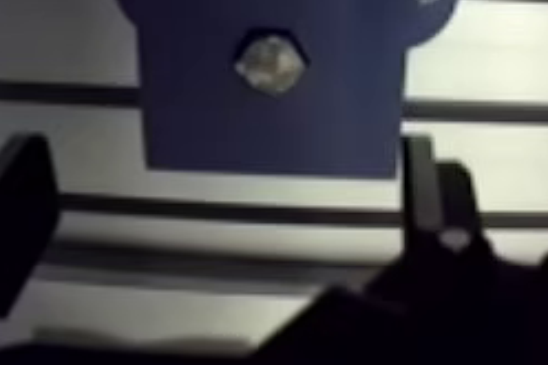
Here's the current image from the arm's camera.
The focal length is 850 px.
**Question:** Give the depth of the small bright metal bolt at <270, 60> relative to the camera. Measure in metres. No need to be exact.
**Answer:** 0.23 m

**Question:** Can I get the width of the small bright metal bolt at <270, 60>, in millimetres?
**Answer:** 16 mm

